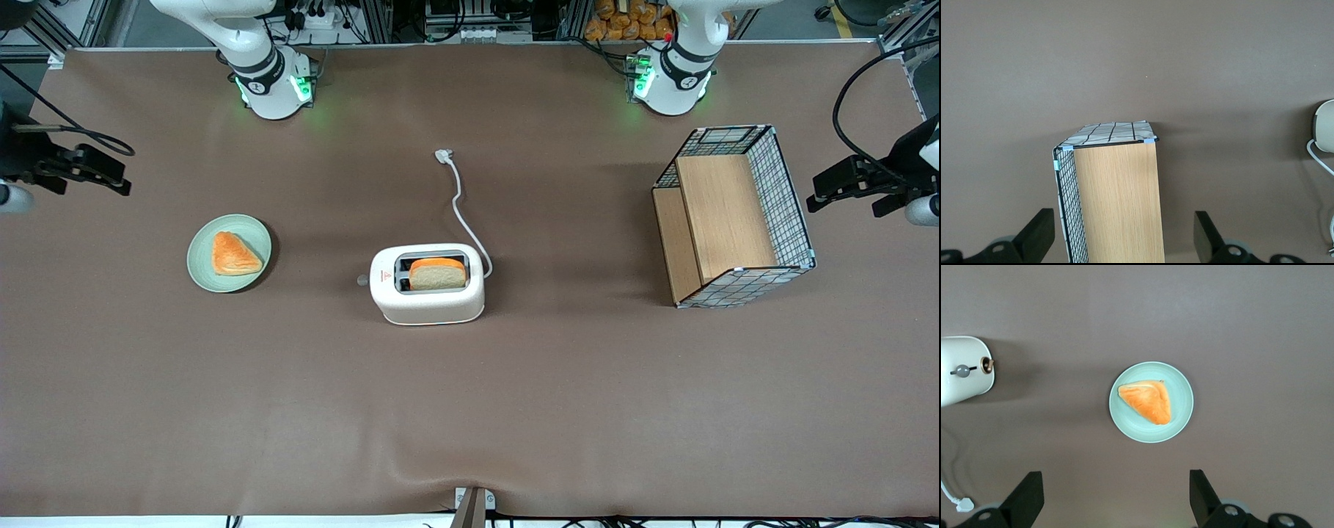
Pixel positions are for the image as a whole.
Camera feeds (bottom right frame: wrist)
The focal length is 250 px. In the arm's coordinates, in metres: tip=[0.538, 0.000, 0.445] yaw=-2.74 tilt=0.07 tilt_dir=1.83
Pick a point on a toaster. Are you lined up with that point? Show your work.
Toaster: at (955, 373)
Spot straight below the gripper: (1132, 368)
Offset right in the picture ≈ -0.323 m
Offset up in the picture ≈ 0.017 m (measured parallel to the ground, though from here the point appears below the landing spot)
Picture right, in the arm's axes = (cos(yaw), sin(yaw)) = (cos(-2.74), sin(-2.74)) = (-0.920, -0.391)
Picture up, in the arm's axes = (-sin(yaw), cos(yaw)) = (0.391, -0.920)
Move = offset right × picture right + offset up × picture up = -0.323 × (-0.920, -0.391) + 0.017 × (0.391, -0.920) = (0.304, 0.111) m
Target = tip + move = (0.538, 0.000) + (0.304, 0.111) = (0.842, 0.111) m
Length of the move = √(0.304² + 0.111²) = 0.324 m
Lined up (within 0.02 m)? 0.324 ≥ 0.02, so no
